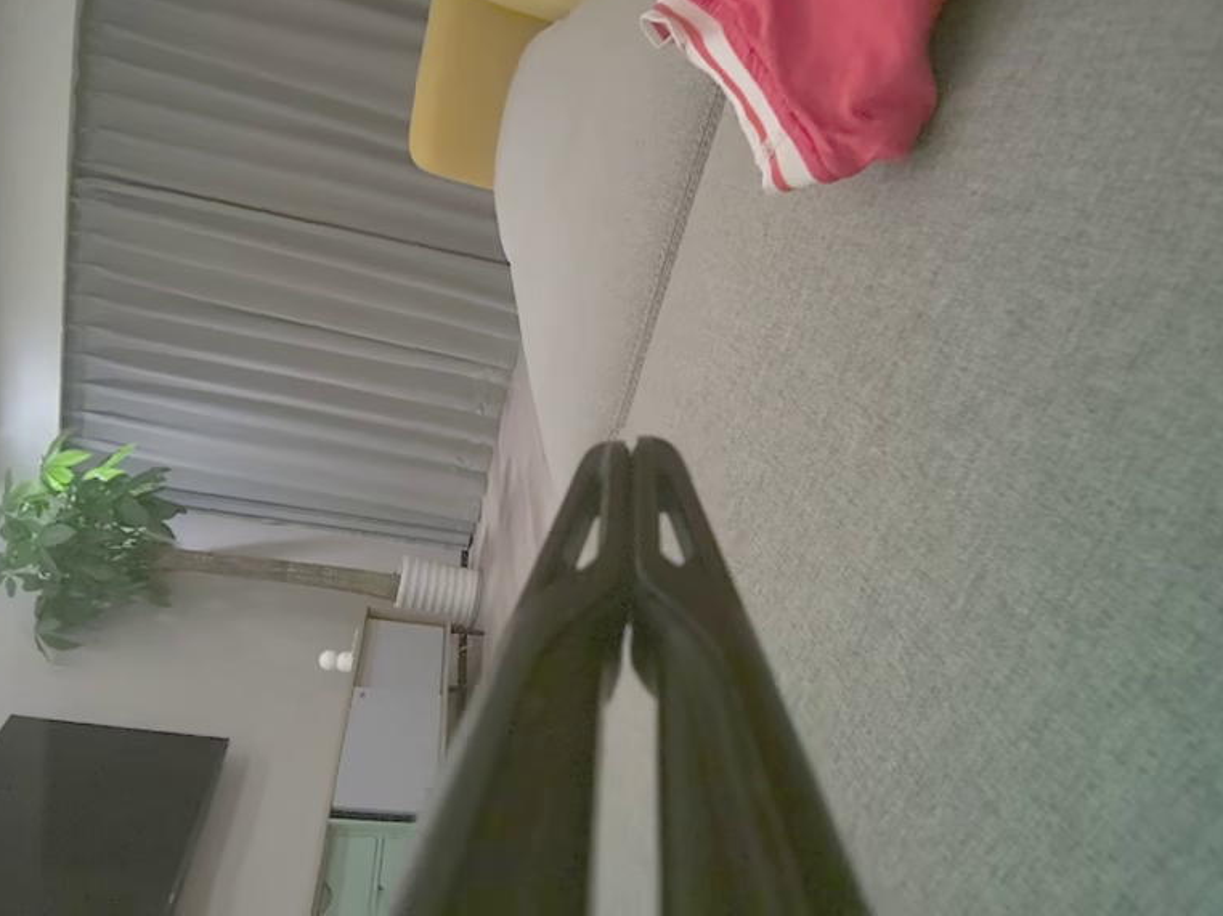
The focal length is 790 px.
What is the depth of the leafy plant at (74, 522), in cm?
332.3
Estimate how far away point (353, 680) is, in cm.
281.6
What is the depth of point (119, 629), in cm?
311.7
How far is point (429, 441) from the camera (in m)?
4.047
